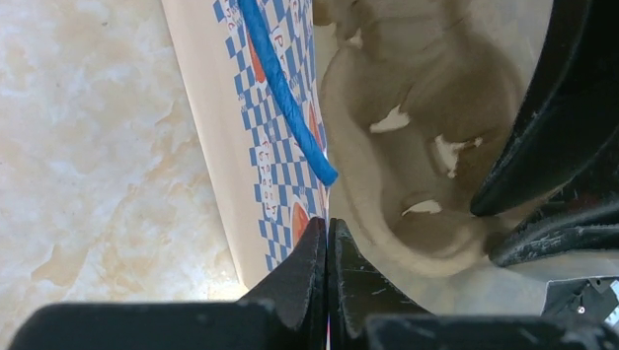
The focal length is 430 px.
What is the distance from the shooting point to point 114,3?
36.7 cm

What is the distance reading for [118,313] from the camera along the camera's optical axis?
3.3cm

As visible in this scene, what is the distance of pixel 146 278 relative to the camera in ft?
1.178

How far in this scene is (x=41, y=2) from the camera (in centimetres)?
35.2

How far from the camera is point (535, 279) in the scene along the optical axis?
166 millimetres

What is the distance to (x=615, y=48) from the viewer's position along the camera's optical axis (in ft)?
0.347

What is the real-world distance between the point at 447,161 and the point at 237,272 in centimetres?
23.6

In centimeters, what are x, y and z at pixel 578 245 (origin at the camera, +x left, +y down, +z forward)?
(-8.7, 2.3, 13.3)

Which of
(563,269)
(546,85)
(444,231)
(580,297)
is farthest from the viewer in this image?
(580,297)

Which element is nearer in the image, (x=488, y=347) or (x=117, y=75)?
(x=488, y=347)

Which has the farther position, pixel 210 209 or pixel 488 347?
pixel 210 209

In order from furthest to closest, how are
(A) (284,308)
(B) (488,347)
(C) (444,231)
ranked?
(C) (444,231)
(A) (284,308)
(B) (488,347)

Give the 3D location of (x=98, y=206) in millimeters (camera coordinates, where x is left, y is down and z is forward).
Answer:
(171, 26, 353)

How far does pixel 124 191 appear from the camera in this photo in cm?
35.9

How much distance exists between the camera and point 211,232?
377mm

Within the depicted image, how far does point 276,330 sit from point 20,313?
37.7cm

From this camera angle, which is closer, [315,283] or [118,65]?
[315,283]

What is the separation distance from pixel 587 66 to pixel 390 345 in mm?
113

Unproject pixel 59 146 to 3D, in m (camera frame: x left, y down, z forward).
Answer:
(0.199, -0.023, 0.348)

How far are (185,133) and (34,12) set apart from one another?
150 millimetres

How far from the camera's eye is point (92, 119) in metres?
0.356

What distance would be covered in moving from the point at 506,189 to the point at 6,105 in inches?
14.35

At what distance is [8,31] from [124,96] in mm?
97
